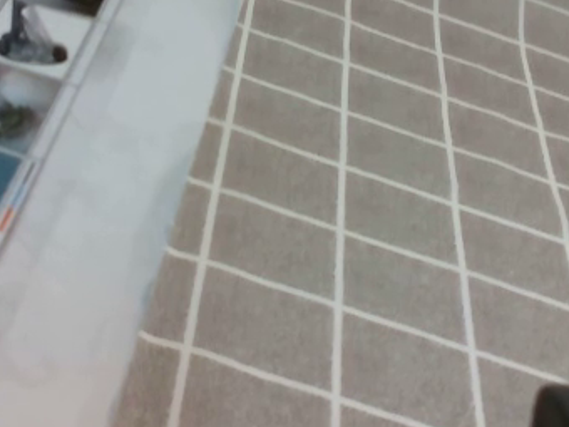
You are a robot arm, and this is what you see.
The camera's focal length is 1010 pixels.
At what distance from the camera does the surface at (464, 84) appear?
About 49.8 centimeters.
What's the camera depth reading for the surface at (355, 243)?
About 38.1 centimeters.
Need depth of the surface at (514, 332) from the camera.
About 37.9 centimeters.
